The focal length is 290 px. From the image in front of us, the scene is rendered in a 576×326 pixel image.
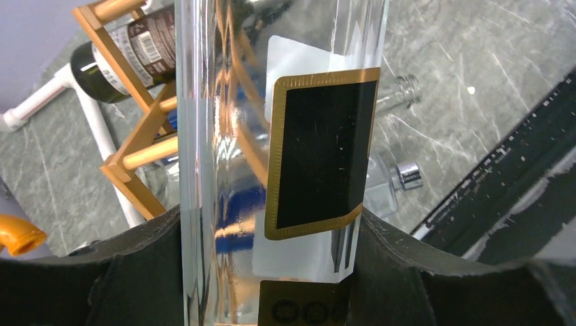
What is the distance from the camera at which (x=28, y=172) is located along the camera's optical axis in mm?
573

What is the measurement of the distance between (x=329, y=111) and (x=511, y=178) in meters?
0.405

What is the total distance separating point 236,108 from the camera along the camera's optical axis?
0.087 metres

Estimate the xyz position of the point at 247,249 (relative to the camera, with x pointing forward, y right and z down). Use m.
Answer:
(0.096, -0.013, 0.028)

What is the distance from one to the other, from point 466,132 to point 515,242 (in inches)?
6.01

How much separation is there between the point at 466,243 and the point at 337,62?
0.393m

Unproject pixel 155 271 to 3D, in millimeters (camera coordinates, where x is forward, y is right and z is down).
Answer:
(82, -37, 30)

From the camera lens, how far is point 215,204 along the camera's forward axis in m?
0.094

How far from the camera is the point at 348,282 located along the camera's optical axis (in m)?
0.103

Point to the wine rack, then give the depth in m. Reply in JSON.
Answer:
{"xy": [143, 152], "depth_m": 0.238}

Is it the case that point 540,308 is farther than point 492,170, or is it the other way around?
point 492,170

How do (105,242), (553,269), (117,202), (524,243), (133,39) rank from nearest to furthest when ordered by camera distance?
1. (553,269)
2. (105,242)
3. (133,39)
4. (524,243)
5. (117,202)

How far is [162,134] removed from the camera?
0.305 meters

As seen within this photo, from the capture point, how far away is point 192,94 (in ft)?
0.292

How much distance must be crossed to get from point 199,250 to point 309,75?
67mm

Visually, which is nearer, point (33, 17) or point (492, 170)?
point (492, 170)

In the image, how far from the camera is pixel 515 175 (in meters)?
0.378

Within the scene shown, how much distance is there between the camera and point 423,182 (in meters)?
0.405
